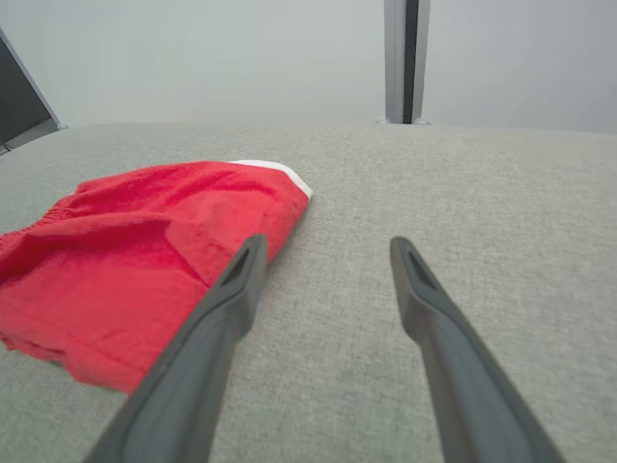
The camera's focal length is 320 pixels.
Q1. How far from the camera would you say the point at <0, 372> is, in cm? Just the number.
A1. 17.3

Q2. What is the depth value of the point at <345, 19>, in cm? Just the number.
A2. 54.6

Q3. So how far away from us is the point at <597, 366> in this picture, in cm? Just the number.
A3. 11.9

